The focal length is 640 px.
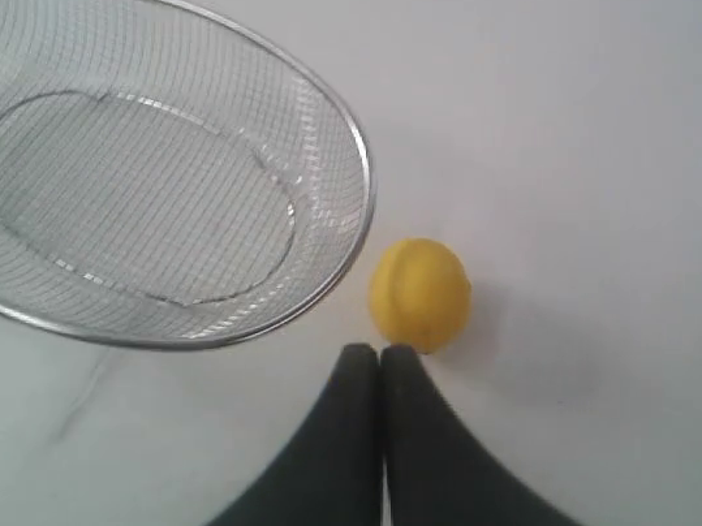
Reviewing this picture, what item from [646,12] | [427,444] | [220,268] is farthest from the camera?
[646,12]

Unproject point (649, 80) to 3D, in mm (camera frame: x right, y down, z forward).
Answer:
(226, -139, 477)

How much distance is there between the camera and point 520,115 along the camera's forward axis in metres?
0.458

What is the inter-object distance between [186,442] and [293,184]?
166 millimetres

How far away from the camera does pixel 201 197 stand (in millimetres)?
410

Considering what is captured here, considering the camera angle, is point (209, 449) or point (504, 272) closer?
point (209, 449)

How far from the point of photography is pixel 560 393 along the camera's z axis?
0.377 metres

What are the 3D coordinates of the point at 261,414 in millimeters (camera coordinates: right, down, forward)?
(-49, 83, 363)

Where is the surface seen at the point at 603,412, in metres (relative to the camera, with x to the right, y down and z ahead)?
(0.145, 0.086, 0.374)

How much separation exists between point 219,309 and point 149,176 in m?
0.101

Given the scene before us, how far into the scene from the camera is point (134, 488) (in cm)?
34.5

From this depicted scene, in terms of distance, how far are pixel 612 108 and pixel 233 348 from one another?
319mm

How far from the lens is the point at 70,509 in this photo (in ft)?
1.113

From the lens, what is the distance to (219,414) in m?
0.362

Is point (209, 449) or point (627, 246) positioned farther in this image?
point (627, 246)

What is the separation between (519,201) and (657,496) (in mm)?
191

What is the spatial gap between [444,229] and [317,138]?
101 mm

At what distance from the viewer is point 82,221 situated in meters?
0.396

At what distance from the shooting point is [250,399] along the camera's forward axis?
366 mm

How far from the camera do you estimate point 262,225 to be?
404mm

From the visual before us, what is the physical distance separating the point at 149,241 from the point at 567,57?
1.095 ft

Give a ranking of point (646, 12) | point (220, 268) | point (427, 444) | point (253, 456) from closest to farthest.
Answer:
point (427, 444) → point (253, 456) → point (220, 268) → point (646, 12)
